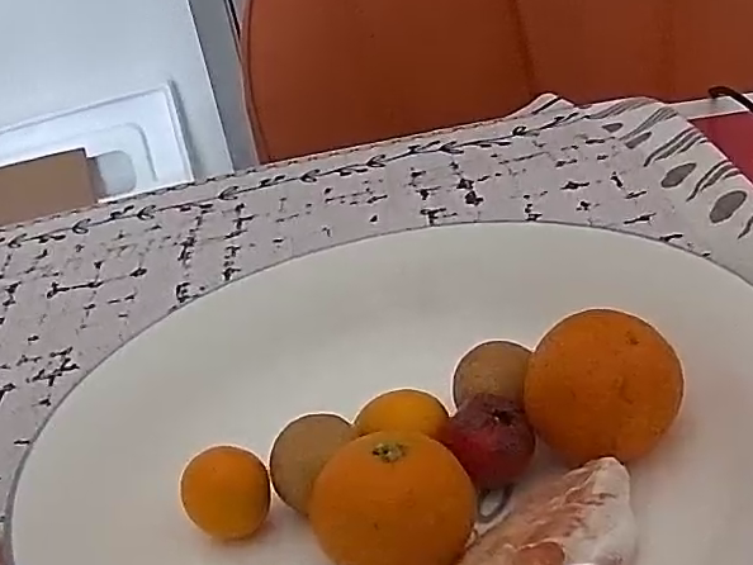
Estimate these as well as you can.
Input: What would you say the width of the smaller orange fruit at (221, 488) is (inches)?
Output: 0.9
